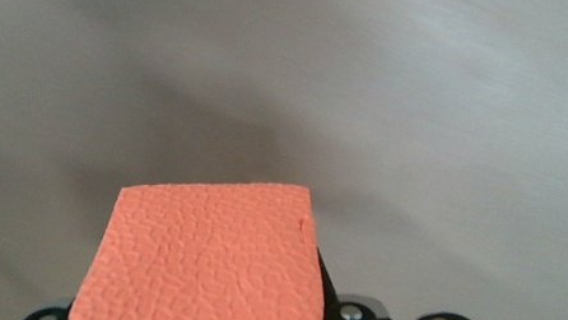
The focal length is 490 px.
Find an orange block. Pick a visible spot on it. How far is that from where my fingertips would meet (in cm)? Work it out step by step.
Where the fingertips would meet: at (216, 269), depth ≈ 16.4 cm
Orange block: at (199, 301), depth ≈ 10.8 cm
Forward = object depth − fingertip depth = 10.8 − 16.4 = -5.6 cm
Right of the fingertips ≈ 0.0 cm
Down from the fingertips ≈ -1.3 cm
Straight-line distance = √(forward² + right² + down²) = √((-5.6)² + 0.0² + (-1.3)²) = 5.7 cm
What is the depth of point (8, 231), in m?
0.230
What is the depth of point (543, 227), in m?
0.198
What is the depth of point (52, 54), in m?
0.214
